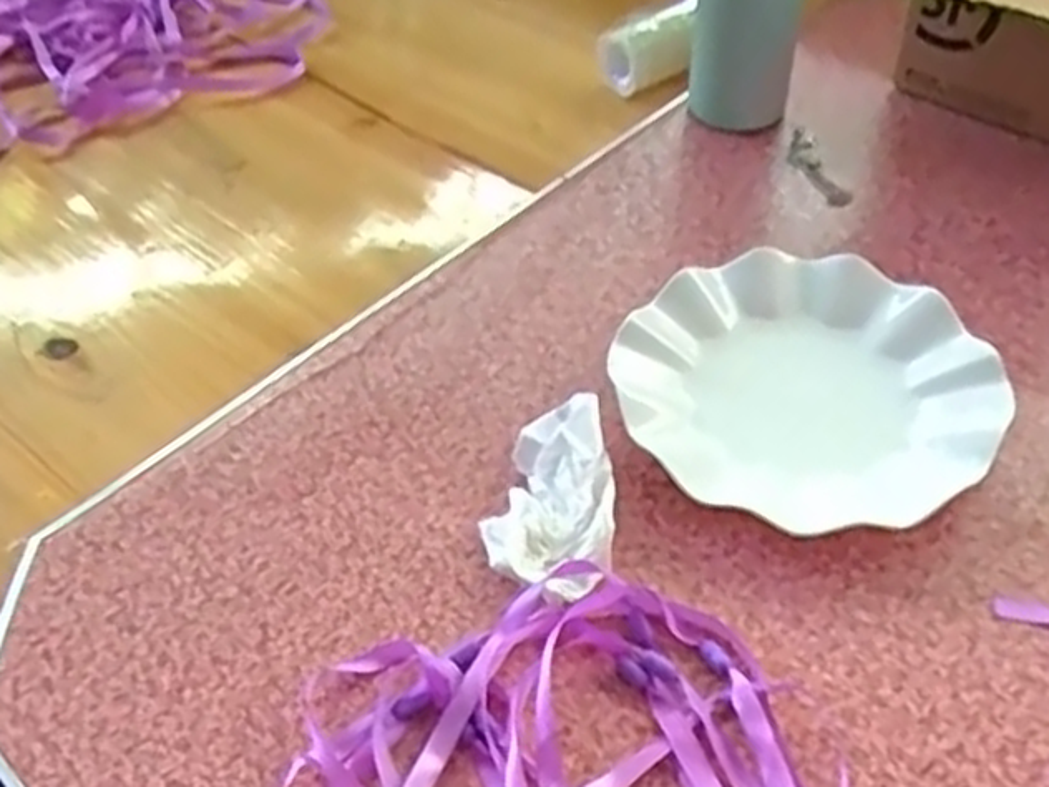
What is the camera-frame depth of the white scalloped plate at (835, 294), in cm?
54.4
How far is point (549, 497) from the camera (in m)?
0.489
